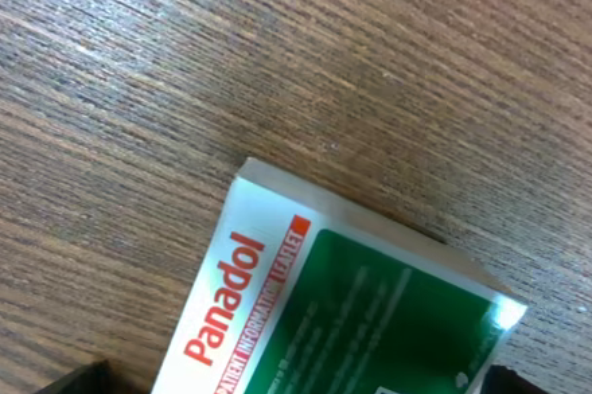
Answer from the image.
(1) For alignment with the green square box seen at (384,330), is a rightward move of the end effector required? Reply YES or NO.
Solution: YES.
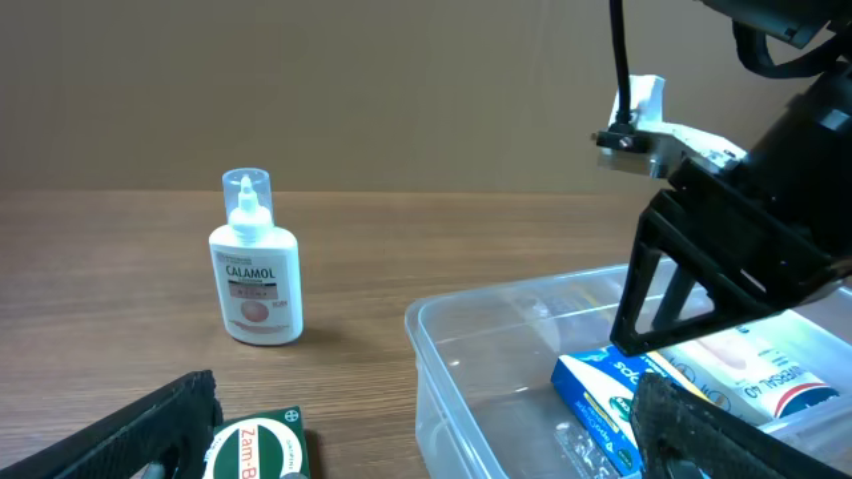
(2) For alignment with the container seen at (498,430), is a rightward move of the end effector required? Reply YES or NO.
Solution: YES.
